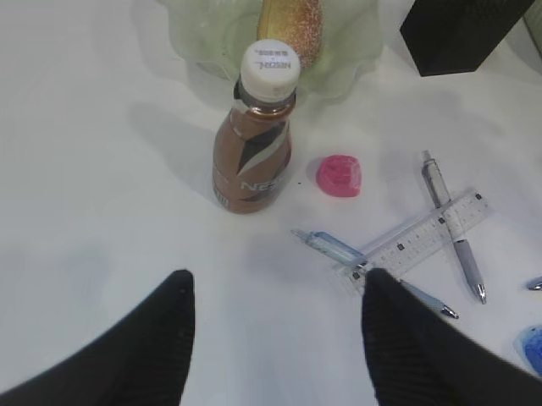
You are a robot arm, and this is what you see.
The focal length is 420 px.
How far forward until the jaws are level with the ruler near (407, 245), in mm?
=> Roughly 220 millimeters ahead of the tips.
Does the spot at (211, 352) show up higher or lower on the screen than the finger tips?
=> In the picture, the spot at (211, 352) appears lower than the finger tips.
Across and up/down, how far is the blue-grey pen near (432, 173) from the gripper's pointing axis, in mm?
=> It's 151 millimeters to the right and 57 millimeters down in the gripper's frame.
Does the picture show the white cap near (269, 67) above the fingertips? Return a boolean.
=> True.
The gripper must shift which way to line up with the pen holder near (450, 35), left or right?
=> Right, judging by the image.
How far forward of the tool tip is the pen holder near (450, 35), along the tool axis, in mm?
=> Around 342 millimeters to go.
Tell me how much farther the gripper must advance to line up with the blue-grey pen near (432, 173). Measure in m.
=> The blue-grey pen near (432, 173): 0.281 meters.
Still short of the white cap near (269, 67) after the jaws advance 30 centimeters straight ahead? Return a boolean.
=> False
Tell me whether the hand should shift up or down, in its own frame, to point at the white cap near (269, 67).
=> For pointing at the white cap near (269, 67), the required vertical shift in the end effector's frame is up.
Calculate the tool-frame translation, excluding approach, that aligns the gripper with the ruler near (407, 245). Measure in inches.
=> To line the gripper up with the ruler near (407, 245) in its own frame, it should move 4.5 inches to the right and 4.0 inches down.
